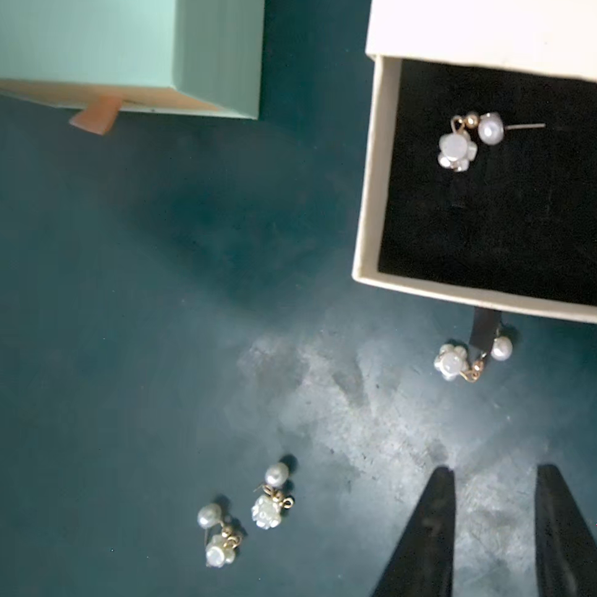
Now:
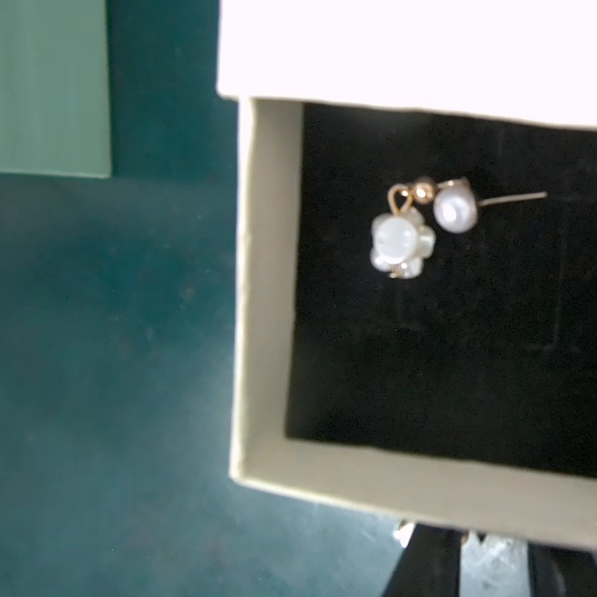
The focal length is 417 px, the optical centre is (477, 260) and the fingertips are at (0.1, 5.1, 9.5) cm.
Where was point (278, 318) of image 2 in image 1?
[380, 195]
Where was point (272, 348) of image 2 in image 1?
[376, 213]
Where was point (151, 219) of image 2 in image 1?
[282, 149]
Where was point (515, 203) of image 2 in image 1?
[526, 129]
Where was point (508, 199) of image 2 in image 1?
[522, 126]
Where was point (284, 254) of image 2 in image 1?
[386, 156]
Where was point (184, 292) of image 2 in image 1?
[300, 198]
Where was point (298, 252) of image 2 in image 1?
[392, 157]
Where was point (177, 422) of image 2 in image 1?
[288, 289]
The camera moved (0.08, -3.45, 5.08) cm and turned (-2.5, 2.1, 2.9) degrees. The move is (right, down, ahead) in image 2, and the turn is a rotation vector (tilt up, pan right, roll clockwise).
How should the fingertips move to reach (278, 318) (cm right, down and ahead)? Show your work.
Same point in image 1: (380, 195)
Lens distortion: small, but non-square pixels can throw off triangulation
Estimated depth ≈ 8.1 cm
Right of the camera = (x - centre x) · depth / focal length = (278 - 477) · 8.1 / 417 = -3.9 cm
Down from the camera = (y - centre y) · depth / focal length = (318 - 260) · 8.1 / 417 = 1.1 cm
From the fingertips = (right, down, depth) - fingertips = (-3.9, 1.1, 8.1) - (0.1, 5.1, 9.5) = (-4.0, -4.0, -1.4) cm
Is that point where the fingertips would close? no
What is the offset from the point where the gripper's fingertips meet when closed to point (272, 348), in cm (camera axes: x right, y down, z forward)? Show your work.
Same point in image 1: (376, 213)
Lens distortion: small
Without the rotation = (376, 213) rotated by (2.5, -2.1, -2.9) degrees = (356, 200)
Shift in y = 200 - 348 = -148 px
Pixels from centre = 200 - 260 = -60 px
Depth = (focal length · move down - pixels from centre · move ahead) / shift = (417 · (-3.45) - (-60) · 5.08) / (-148) = (-1438.65 - (-304.8)) / (-148) = -1133.85 / (-148) = 7.7 cm
Right of the camera = (x - centre x) · depth / focal length = (272 - 477) · 7.7 / 417 = -3.8 cm
Down from the camera = (y - centre y) · depth / focal length = (348 - 260) · 7.7 / 417 = 1.6 cm
From the fingertips = (right, down, depth) - fingertips = (-3.8, 1.6, 7.7) - (0.1, 5.1, 9.5) = (-3.9, -3.5, -1.8) cm
Is that point where the fingertips would close? no
